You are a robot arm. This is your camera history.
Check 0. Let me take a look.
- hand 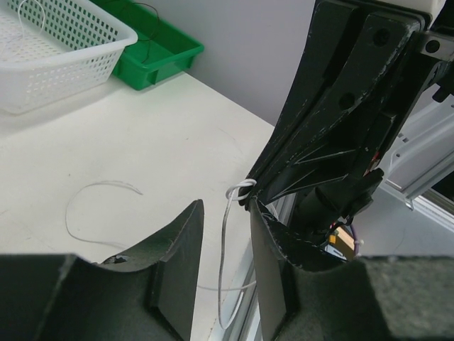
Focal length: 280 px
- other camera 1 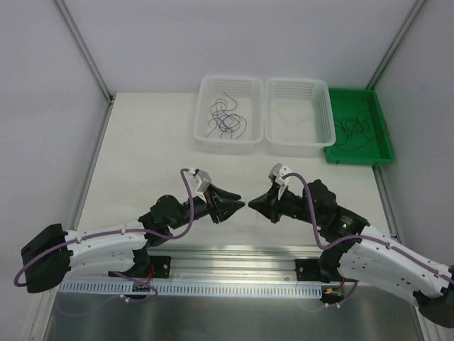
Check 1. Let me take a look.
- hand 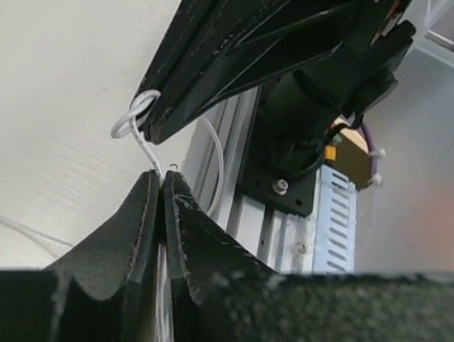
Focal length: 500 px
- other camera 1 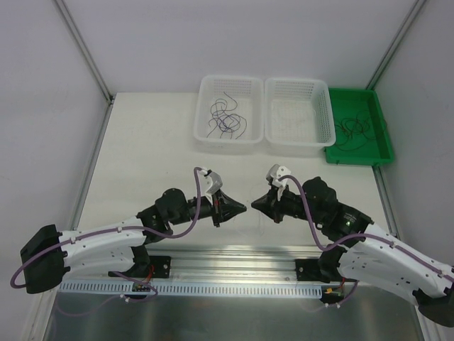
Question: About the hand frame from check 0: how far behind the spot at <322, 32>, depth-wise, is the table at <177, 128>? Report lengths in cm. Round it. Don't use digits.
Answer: Thirty-seven centimetres

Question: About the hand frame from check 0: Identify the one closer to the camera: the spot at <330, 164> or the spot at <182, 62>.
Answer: The spot at <330, 164>

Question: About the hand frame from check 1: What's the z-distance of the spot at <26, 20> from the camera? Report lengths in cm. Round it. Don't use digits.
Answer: Forty-two centimetres

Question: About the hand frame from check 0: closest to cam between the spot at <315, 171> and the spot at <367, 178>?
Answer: The spot at <315, 171>

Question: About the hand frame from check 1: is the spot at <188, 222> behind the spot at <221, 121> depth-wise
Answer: No

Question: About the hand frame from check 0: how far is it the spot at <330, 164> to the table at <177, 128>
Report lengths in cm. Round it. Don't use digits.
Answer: Thirty-eight centimetres

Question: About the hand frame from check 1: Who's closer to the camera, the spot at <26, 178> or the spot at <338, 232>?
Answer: The spot at <26, 178>

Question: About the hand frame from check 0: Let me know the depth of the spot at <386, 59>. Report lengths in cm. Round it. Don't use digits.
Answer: Fourteen centimetres

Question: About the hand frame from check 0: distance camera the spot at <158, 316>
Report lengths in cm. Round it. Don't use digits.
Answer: Six centimetres

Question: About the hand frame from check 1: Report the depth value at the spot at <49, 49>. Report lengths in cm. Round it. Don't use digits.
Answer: Forty-two centimetres

